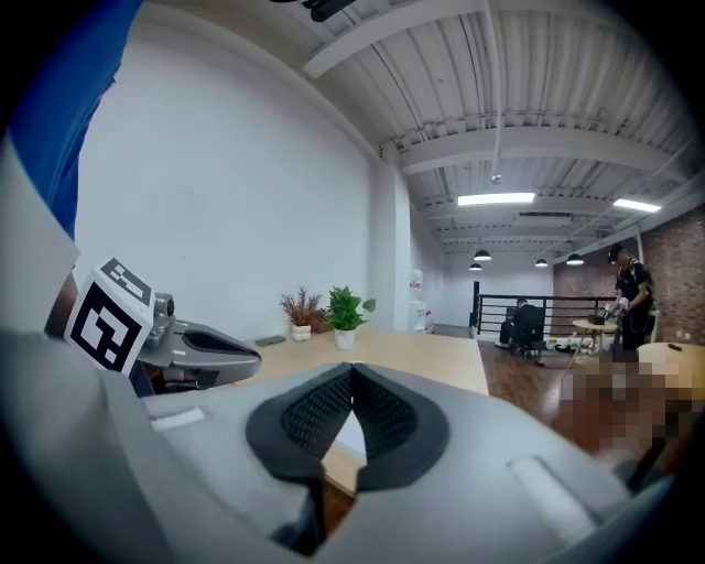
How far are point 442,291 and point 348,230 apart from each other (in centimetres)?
479.6

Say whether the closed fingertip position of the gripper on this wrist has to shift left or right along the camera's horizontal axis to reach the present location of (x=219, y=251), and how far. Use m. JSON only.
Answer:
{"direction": "left", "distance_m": 0.634}

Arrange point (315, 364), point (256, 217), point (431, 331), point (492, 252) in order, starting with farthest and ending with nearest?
point (492, 252) → point (431, 331) → point (256, 217) → point (315, 364)

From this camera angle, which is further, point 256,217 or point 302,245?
point 302,245

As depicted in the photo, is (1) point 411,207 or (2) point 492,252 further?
(2) point 492,252

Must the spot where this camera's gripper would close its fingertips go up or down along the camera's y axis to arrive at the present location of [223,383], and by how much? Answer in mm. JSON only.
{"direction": "down", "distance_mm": 51}

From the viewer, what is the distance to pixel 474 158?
4.789ft

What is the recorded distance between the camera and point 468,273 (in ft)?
15.583

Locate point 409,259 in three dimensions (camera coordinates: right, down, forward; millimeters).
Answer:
(705, -271, 2073)

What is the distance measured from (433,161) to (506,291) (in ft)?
15.409

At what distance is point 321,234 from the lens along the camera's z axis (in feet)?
3.919

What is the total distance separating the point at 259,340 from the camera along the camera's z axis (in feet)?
2.417

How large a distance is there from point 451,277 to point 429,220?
80.73 inches

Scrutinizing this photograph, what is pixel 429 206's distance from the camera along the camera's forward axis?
3468 millimetres

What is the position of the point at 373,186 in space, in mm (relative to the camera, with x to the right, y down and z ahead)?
(233, -1142, 1851)

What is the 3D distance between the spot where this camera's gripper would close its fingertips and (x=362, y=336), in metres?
0.910

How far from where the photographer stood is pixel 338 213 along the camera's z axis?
1353 mm

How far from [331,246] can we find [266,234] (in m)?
0.538

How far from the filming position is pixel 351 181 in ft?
4.891

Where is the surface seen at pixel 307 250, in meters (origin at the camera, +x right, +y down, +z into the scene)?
(-0.322, -0.204, 1.101)

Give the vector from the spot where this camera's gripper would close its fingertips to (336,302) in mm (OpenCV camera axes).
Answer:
(-75, 46, 624)

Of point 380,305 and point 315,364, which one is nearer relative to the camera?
point 315,364

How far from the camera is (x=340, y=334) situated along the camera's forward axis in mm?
736

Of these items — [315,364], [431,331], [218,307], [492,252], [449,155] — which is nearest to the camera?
[315,364]

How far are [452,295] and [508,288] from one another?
1816mm

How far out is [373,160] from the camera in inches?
69.42

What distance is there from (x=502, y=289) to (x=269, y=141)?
20.286 feet
